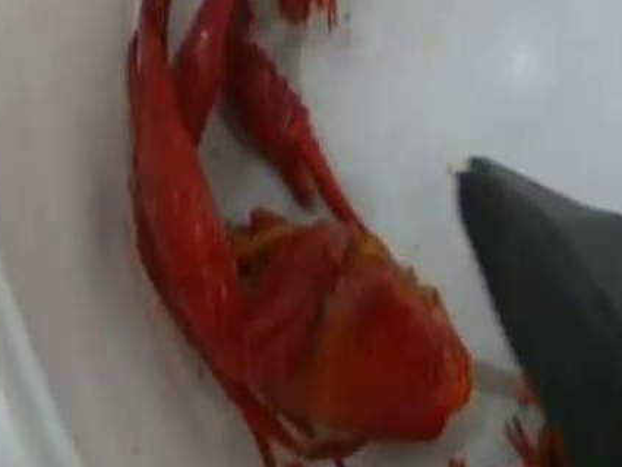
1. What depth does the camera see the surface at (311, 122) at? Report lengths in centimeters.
15.7
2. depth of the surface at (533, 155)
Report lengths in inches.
6.7
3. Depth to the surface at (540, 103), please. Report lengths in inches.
6.7
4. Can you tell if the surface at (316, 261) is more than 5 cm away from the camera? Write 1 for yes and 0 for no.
1
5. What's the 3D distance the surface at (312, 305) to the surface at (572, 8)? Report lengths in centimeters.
9.1
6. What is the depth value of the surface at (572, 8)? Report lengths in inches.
6.8
